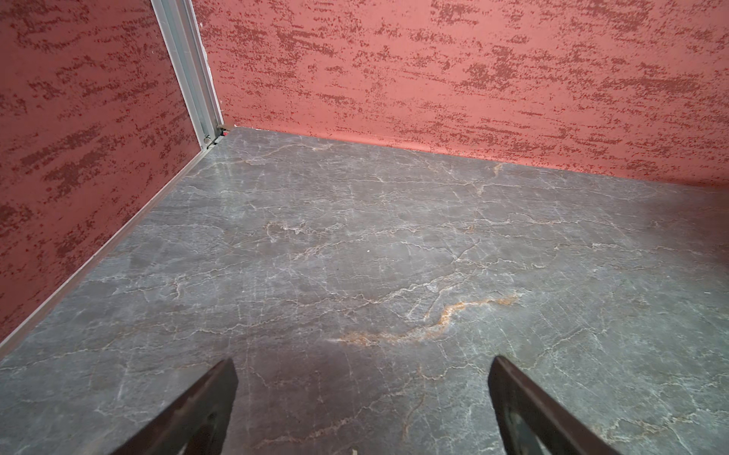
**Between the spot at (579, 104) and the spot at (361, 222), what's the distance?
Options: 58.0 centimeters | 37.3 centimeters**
37.3 centimeters

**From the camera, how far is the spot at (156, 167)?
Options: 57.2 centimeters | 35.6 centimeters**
35.6 centimeters

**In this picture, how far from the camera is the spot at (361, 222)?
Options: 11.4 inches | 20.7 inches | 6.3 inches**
11.4 inches

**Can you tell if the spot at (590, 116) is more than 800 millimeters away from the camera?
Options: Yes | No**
No

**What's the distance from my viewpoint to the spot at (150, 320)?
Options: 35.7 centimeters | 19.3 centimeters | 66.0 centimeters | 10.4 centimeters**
19.3 centimeters

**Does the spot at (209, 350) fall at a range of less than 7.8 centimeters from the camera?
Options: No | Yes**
No

